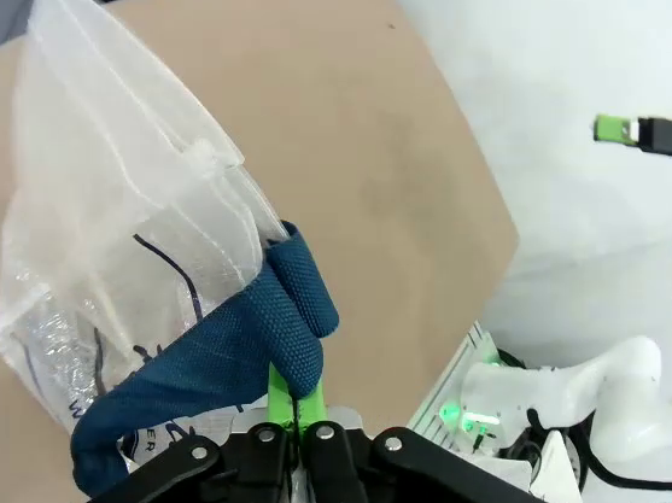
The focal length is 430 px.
**How far away from the viewer does the spot at (22, 53) sit? Report lengths in centimetres.**
32.1 cm

**I'd like to know the distance between the spot at (469, 264) and the spot at (285, 173). Report lengths in centimetres.**
33.6 cm

**How distant is the spot at (305, 214) from the spot at (24, 401)? Report lengths in centimetres.**
34.4 cm

**what depth is the spot at (42, 449) at
Report lengths in centimetres.**
28.4 cm

**From this vantage point, how far off is the spot at (285, 173)? Report lengths in centimetres.**
47.8 cm

